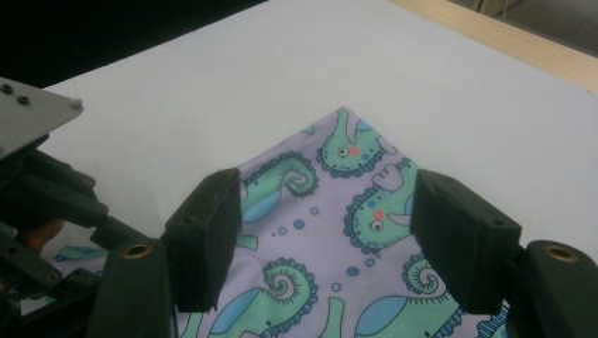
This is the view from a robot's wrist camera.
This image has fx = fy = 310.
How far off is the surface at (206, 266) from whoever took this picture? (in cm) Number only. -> 7.0
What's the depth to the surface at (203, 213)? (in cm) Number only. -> 7.4
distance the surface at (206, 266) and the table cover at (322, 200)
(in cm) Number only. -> 17.8
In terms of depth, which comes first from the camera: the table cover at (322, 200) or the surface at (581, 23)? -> table cover at (322, 200)
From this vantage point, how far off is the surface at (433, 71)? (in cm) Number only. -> 33.0
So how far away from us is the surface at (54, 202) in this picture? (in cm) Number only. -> 19.0
